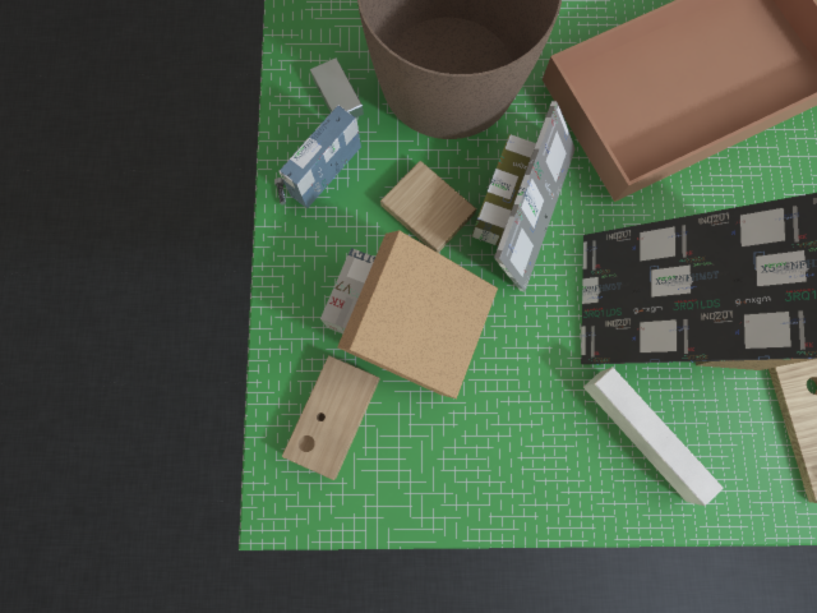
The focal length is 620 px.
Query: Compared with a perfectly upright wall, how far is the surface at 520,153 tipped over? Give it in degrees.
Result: 90
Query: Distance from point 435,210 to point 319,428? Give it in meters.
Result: 0.224
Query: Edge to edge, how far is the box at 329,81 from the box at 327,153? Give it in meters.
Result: 0.011
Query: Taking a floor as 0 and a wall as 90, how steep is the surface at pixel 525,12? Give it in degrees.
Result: 83
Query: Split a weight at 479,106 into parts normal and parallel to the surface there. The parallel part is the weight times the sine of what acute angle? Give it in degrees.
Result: 83
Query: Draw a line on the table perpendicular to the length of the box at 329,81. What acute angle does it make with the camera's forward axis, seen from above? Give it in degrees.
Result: 63
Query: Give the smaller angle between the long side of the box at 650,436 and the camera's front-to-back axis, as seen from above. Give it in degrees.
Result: 41
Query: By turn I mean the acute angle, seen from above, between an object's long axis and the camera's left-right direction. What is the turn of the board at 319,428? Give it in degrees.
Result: 67
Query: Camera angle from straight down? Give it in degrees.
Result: 12
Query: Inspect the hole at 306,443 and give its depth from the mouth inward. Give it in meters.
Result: 0.008
